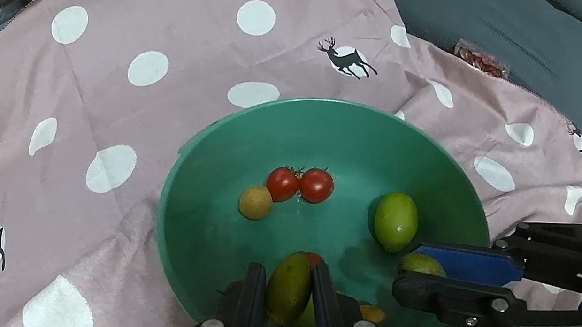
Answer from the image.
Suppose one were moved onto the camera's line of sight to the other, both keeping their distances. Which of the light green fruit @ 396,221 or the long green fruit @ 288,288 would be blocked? the light green fruit
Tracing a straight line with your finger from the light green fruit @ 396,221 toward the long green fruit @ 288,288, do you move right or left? left
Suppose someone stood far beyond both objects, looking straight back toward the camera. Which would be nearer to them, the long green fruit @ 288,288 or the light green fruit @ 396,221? the light green fruit
